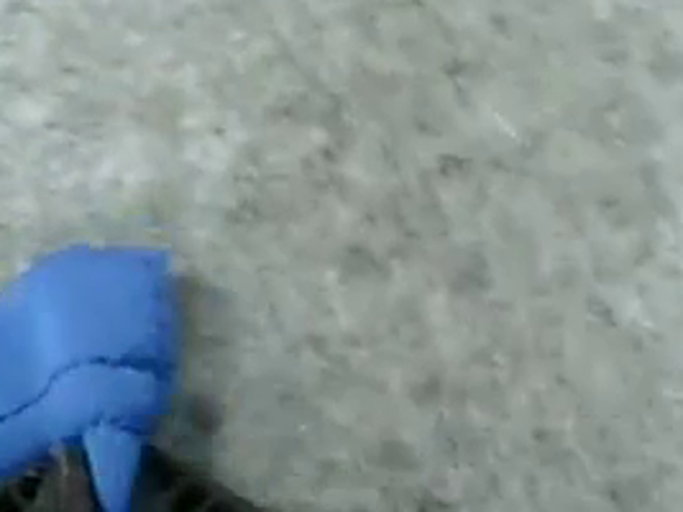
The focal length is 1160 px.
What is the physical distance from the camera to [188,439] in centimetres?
14.0

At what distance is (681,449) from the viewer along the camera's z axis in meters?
0.143

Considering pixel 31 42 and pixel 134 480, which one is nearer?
pixel 134 480

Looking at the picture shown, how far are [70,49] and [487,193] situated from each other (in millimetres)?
56

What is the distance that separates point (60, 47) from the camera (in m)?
0.149

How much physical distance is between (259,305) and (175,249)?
0.013m

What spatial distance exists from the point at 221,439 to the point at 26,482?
0.028 metres

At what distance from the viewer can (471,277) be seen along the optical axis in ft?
0.476

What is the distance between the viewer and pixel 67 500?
12.1 cm

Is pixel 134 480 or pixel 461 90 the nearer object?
pixel 134 480

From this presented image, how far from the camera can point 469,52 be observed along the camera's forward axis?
0.494ft

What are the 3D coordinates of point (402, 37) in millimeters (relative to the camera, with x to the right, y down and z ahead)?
(7, -28, 151)

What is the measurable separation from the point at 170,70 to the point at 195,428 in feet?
0.152

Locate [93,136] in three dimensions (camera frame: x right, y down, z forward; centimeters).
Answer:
(-3.2, -1.5, 14.7)

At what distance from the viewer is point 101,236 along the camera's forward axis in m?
0.146

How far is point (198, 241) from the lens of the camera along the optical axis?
146 millimetres

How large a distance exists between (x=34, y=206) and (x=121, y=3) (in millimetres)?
29

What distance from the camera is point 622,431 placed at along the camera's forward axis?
0.143 metres

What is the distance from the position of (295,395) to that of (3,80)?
0.182ft

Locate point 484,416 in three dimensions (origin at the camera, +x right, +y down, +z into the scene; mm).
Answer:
(17, 19, 142)
